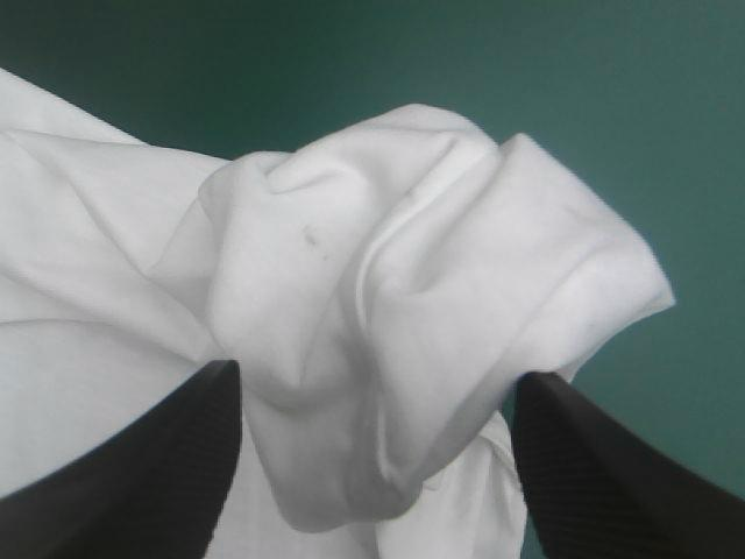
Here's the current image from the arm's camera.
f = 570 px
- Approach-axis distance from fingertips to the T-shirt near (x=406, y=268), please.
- 0.9 cm
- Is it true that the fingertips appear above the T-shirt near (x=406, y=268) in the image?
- no
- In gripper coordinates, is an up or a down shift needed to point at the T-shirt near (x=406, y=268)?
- up
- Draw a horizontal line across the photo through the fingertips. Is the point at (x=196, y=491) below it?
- yes
